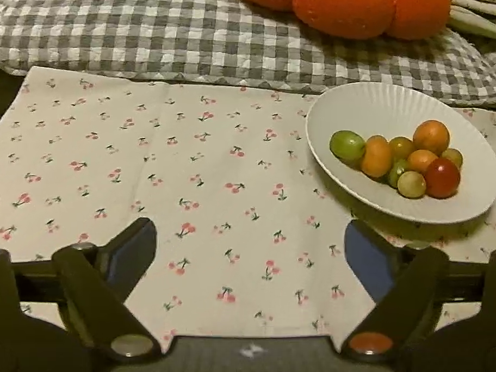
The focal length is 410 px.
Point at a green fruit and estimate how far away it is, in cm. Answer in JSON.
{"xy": [347, 144], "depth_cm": 37.1}
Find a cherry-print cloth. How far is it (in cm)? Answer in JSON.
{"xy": [169, 179], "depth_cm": 36.9}
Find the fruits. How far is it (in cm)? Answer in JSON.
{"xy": [406, 158], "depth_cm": 39.4}
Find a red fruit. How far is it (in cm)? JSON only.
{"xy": [442, 177], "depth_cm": 34.7}
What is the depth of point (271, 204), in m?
0.357
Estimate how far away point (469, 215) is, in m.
0.318
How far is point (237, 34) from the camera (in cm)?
49.8
